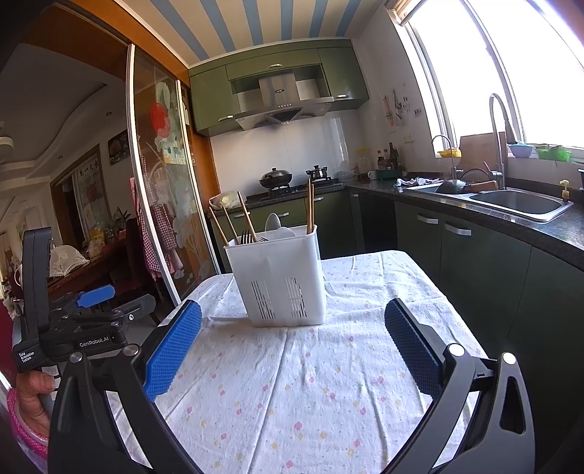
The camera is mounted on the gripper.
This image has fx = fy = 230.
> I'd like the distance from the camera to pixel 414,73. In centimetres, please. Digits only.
110.9
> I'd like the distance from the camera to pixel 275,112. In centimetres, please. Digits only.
185.5
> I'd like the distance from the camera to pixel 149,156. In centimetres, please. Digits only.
115.2
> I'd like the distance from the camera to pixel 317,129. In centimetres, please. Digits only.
228.1
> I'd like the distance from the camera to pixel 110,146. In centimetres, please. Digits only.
217.3
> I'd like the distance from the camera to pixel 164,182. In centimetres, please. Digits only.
132.7
